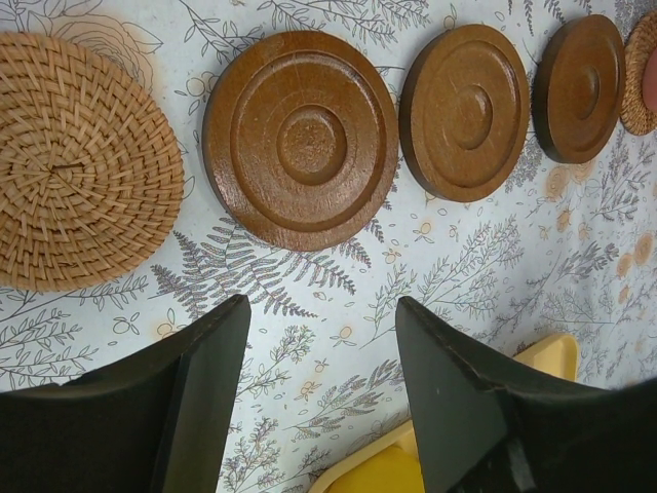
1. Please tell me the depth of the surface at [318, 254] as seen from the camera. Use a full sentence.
In camera coordinates, the surface at [318, 254] has a depth of 23.2 cm.
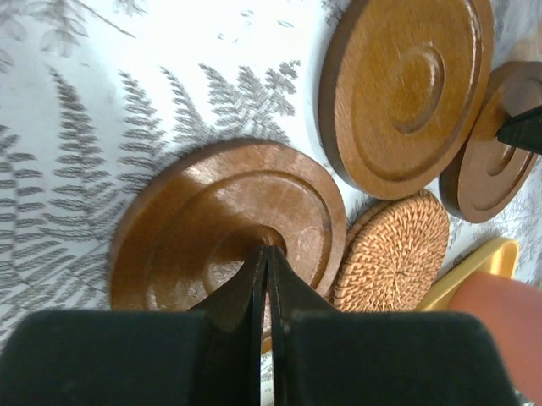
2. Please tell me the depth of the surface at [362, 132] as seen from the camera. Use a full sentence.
In camera coordinates, the surface at [362, 132] has a depth of 14.8 cm.
